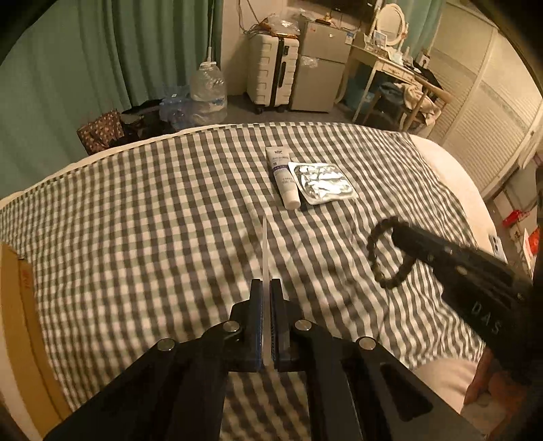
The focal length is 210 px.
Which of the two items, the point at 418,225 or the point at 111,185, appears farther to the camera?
the point at 418,225

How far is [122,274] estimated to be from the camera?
190mm

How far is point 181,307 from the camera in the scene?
0.187 metres

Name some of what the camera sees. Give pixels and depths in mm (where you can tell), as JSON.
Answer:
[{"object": "water jug", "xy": [208, 88]}, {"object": "silver foil pack", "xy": [322, 181], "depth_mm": 261}, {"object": "small fridge", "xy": [322, 64], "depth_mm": 1095}, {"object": "cardboard box", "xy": [20, 305]}, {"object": "bracelet", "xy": [377, 251]}, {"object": "white tube", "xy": [284, 176], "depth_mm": 254}]

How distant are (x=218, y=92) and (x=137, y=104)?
2.962ft

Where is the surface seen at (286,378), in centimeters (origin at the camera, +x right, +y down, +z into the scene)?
(2.2, 14.1, 16.6)

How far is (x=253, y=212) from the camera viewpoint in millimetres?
241

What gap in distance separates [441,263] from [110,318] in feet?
0.934

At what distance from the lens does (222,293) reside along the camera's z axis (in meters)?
0.198

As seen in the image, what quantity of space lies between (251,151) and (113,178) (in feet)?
0.680

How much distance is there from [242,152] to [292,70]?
1.331m

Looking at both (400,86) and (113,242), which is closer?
(113,242)

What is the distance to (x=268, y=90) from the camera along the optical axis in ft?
4.074

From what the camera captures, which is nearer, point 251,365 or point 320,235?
point 251,365

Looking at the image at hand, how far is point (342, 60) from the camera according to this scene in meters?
1.085

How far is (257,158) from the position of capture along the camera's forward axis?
0.927 feet

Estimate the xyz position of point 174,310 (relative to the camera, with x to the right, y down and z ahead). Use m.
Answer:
(-0.089, 0.078, 0.184)

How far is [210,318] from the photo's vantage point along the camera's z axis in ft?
0.609
